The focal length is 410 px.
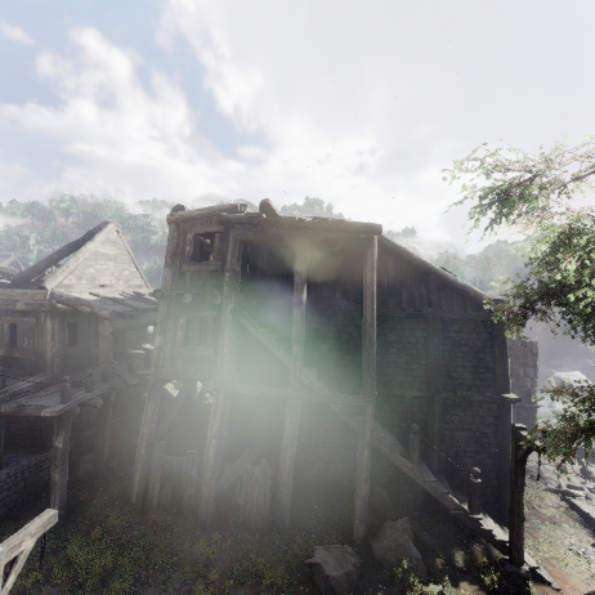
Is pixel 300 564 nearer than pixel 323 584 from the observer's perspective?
No

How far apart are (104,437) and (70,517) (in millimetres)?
2582

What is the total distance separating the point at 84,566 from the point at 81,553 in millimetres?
496

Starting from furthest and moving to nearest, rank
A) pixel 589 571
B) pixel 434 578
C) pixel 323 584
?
pixel 589 571 > pixel 434 578 > pixel 323 584

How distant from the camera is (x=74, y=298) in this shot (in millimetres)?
14954

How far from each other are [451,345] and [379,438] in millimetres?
4601

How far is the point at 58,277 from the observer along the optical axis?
51.0ft

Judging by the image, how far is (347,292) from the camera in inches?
609

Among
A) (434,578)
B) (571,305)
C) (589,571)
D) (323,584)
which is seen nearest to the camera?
(571,305)

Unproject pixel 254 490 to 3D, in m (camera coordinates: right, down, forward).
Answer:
(-1.33, 5.97, 13.06)

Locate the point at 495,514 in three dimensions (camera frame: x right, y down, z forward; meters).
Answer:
(6.98, 7.63, 14.88)

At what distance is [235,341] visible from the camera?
1351 cm

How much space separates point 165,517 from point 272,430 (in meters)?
4.36

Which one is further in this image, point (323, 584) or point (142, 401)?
point (142, 401)

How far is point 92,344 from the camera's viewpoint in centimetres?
1759

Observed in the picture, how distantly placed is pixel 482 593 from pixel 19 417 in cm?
1587

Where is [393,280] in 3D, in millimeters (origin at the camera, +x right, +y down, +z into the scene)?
(3596, -663, 15401)

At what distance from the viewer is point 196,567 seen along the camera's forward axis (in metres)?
11.4

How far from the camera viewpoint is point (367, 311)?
13.2 metres

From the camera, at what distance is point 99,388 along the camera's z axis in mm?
14107

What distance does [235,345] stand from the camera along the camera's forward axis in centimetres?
1352

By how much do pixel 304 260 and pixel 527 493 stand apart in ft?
45.9

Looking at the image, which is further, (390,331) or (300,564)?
(390,331)
